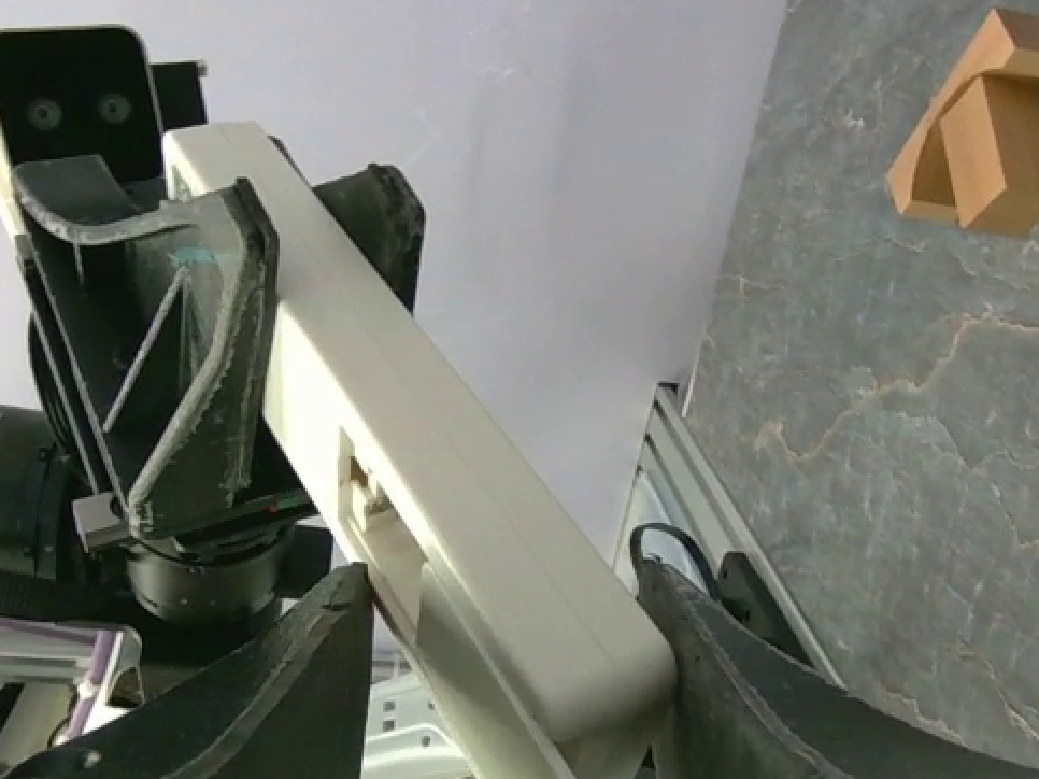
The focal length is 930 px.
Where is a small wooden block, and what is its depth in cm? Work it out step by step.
Location: (999, 136)
Endpoints: (987, 79), (1017, 235)
Size in the image = sqrt((1017 - 987)^2 + (235 - 79)^2) = 159 px
True size: about 5.6 cm
Distance from the camera = focal length * true size / size in the image = 930 * 5.6 / 159 = 32.8 cm
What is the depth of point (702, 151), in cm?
64.6
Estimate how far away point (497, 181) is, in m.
0.642
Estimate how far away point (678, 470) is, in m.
0.671
